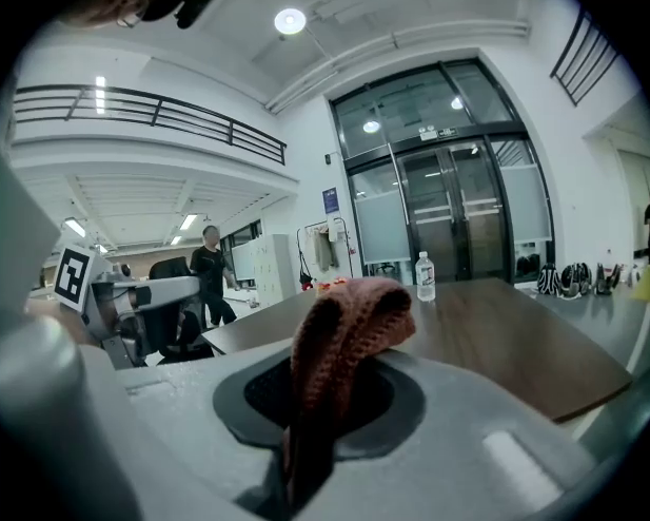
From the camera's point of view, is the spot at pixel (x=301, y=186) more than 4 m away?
no
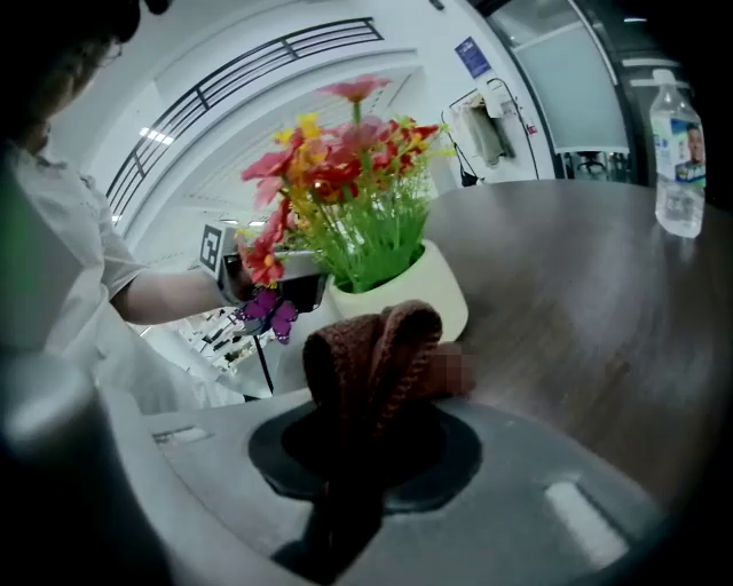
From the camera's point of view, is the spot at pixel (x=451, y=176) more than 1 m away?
yes
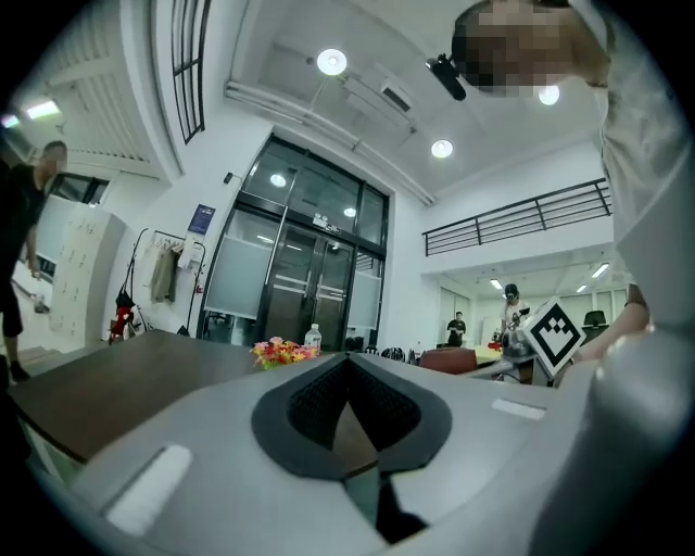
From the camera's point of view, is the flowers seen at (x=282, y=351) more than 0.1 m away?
yes
